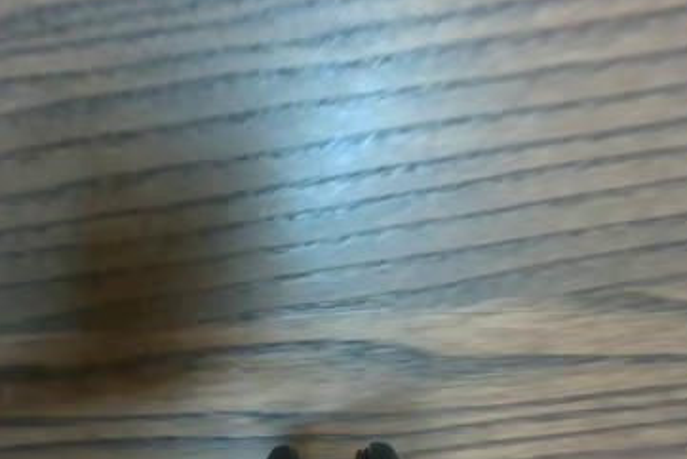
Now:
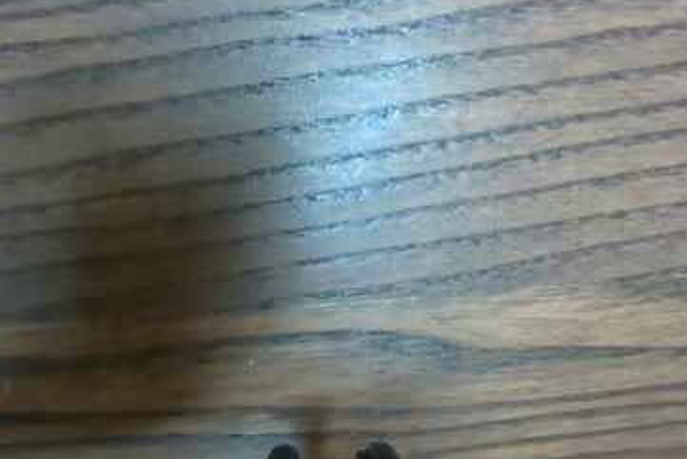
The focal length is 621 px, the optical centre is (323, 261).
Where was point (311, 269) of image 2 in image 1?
[291, 283]
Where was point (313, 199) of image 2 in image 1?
[292, 218]
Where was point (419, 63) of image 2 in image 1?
[389, 94]
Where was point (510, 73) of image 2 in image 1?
[474, 103]
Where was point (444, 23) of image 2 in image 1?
[412, 58]
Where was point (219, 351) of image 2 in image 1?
[204, 359]
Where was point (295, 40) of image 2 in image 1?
[276, 73]
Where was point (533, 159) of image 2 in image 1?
[496, 181]
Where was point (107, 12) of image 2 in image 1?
[103, 48]
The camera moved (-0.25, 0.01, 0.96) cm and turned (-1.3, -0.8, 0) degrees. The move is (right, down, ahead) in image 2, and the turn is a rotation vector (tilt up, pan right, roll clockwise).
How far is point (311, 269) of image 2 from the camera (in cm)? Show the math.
Match in image 1: (291, 283)
Lens distortion: small
With the camera's turn undone = (291, 283) rotated by (1.3, 0.8, 0) degrees = (300, 269)
Disparity in x = 300 − 311 = -11 px
Pixels from centre = 300 − 323 = -23 px
Depth = (focal length × move right − pixels from centre × move ahead) ÷ disparity = (621 × (-0.25) − (-23) × 0.96) ÷ (-11) = (-155.25 − (-22.08)) ÷ (-11) = -133.17 ÷ (-11) = 12.1 cm
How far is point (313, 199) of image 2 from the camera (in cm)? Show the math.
Match in image 1: (292, 218)
Lens distortion: small
With the camera's turn undone = (292, 218) rotated by (1.3, 0.8, 0) degrees = (301, 204)
Disparity in x = 301 − 313 = -12 px
Pixels from centre = 301 − 323 = -22 px
Depth = (focal length × move right − pixels from centre × move ahead) ÷ disparity = (621 × (-0.25) − (-22) × 0.96) ÷ (-12) = (-155.25 − (-21.12)) ÷ (-12) = -134.13 ÷ (-12) = 11.2 cm
